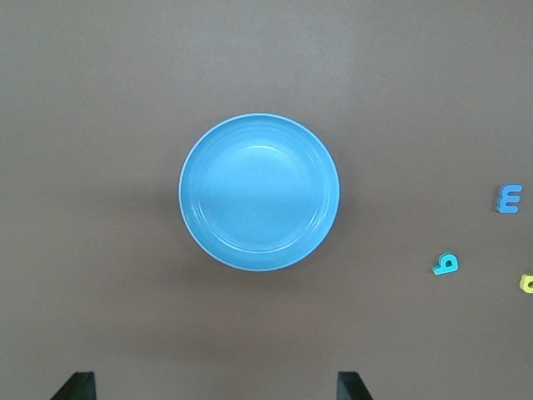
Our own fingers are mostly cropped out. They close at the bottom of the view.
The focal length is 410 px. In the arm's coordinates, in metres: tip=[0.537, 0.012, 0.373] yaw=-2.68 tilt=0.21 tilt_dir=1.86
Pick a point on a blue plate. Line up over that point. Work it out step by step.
Blue plate: at (259, 179)
Going straight down, the gripper lands at: (245, 190)
Error right in the image ~ 0.017 m
Error up in the image ~ 0.013 m
Image right, in the arm's axes = (cos(yaw), sin(yaw)) = (cos(-2.68), sin(-2.68)) = (-0.895, -0.445)
Image up, in the arm's axes = (-sin(yaw), cos(yaw)) = (0.445, -0.895)
Move = error right * image right + error up * image up = 0.017 * (-0.895, -0.445) + 0.013 * (0.445, -0.895) = (-0.009, -0.019) m
New position = tip + move = (0.537, 0.012) + (-0.009, -0.019) = (0.528, -0.007) m
Length of the move = sqrt((-0.009)**2 + (-0.019)**2) = 0.021 m
Already lined up (within 0.02 m)? 0.021 >= 0.02, so no
